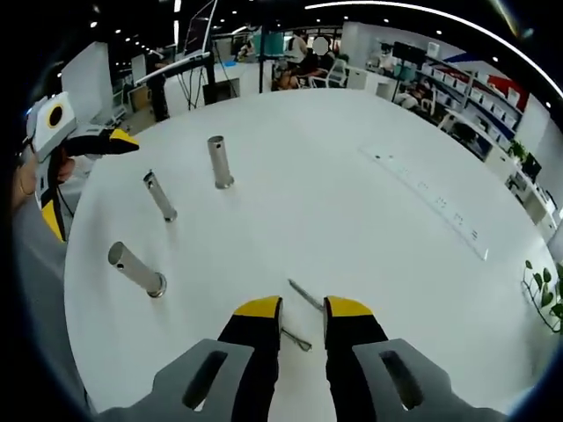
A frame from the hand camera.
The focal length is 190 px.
**Question:** Find the distance between the surface at (182, 260) and the camera. Round it.
**Answer:** 15 centimeters.

**Question:** Do you think the surface at (399, 134) or the surface at (442, 286) is closer to the camera?
**Answer:** The surface at (442, 286).

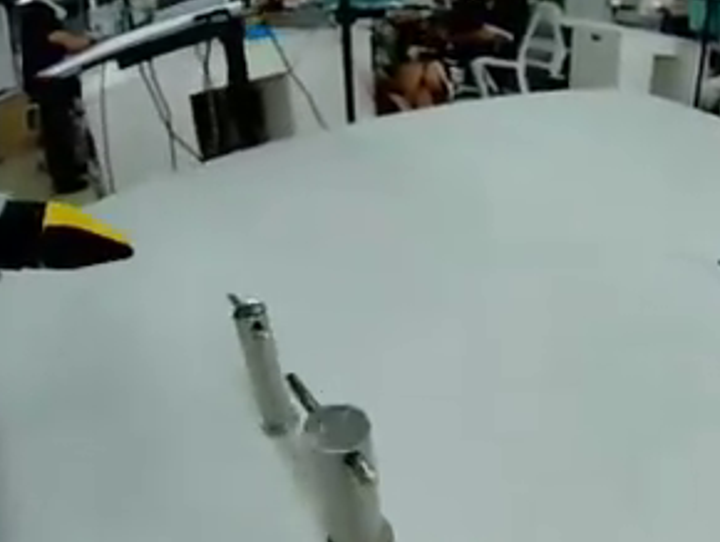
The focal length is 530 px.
**Question:** Find the distance between the surface at (463, 302) and the camera. Round it.
**Answer:** 30 centimeters.

**Question:** Do you think the surface at (497, 530) or the surface at (619, 160) is closer to the camera?
**Answer:** The surface at (497, 530).

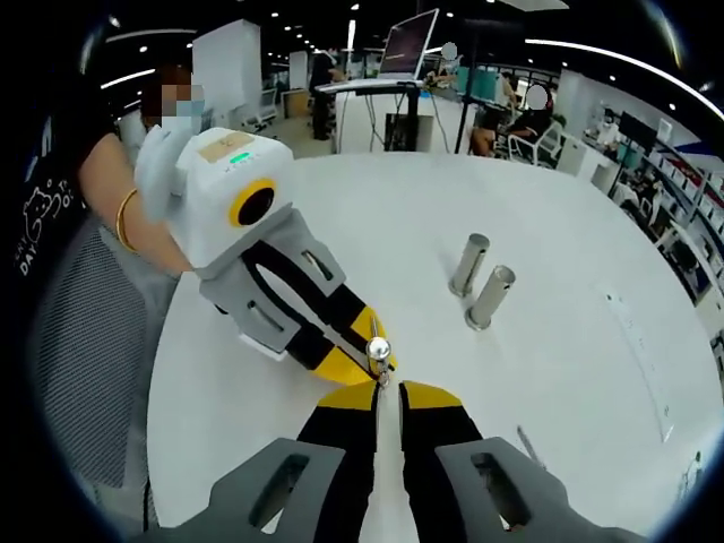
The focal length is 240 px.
**Question:** Find the distance between the surface at (277, 325) and the camera. Round it.
**Answer:** 13 centimeters.

**Question:** Do you think the surface at (528, 398) or the surface at (546, 329) is closer to the camera?
**Answer:** The surface at (528, 398).

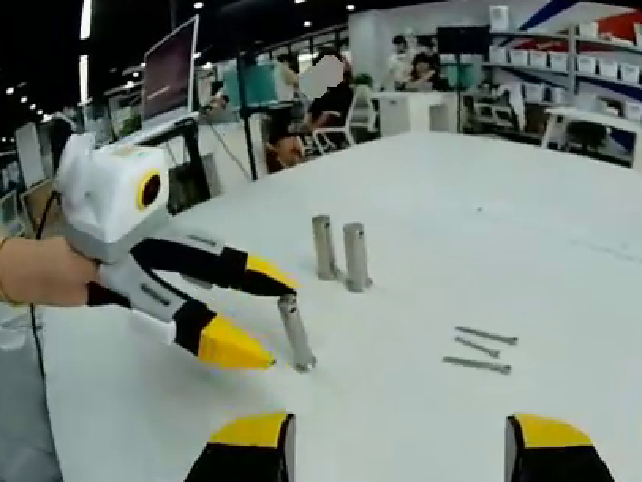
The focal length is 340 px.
**Question:** Find the distance between the surface at (215, 226) and the camera. Round it.
**Answer:** 53 centimeters.

**Question:** Do you think the surface at (237, 79) or the surface at (456, 416) is closer to the camera?
**Answer:** The surface at (456, 416).

